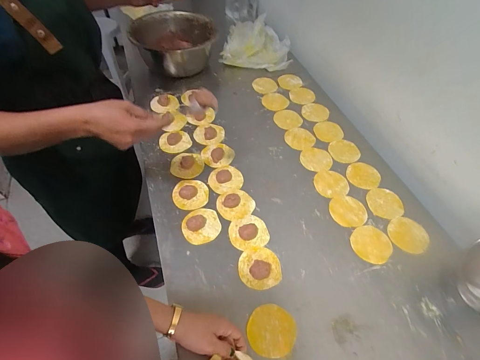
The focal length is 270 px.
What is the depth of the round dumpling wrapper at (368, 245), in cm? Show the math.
Edge pixels: (350, 245), (392, 245)
Real size ~ 8.8 cm
Size in pixels = 392 - 350 = 42 px
Distance from the camera = focal length * real size / size in pixels = 270 * 8.8 / 42 = 56.6 cm
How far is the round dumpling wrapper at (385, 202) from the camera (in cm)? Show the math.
Edge pixels: (366, 203), (403, 203)
Real size ~ 8.5 cm
Size in pixels = 403 - 366 = 37 px
Distance from the camera = focal length * real size / size in pixels = 270 * 8.5 / 37 = 62.0 cm
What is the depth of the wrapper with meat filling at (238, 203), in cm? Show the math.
Edge pixels: (216, 205), (255, 205)
Real size ~ 8.9 cm
Size in pixels = 255 - 216 = 39 px
Distance from the camera = focal length * real size / size in pixels = 270 * 8.9 / 39 = 61.6 cm
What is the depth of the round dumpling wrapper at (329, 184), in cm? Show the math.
Edge pixels: (313, 184), (348, 184)
Real size ~ 8.6 cm
Size in pixels = 348 - 313 = 35 px
Distance from the camera = focal length * real size / size in pixels = 270 * 8.6 / 35 = 66.3 cm
